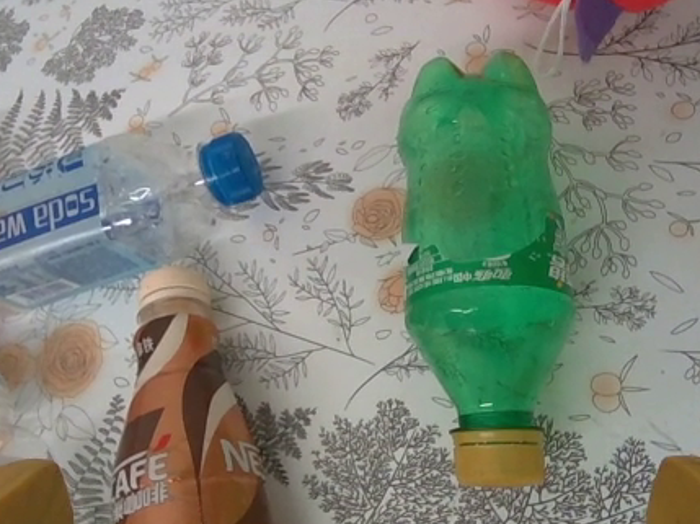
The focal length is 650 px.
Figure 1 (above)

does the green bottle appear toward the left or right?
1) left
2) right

2

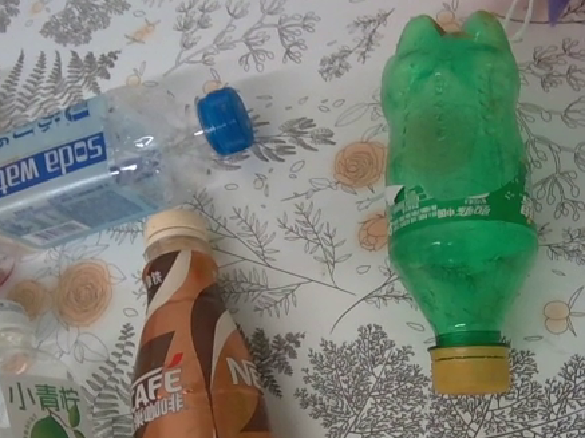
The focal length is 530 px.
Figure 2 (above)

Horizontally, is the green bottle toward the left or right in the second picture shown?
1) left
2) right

2

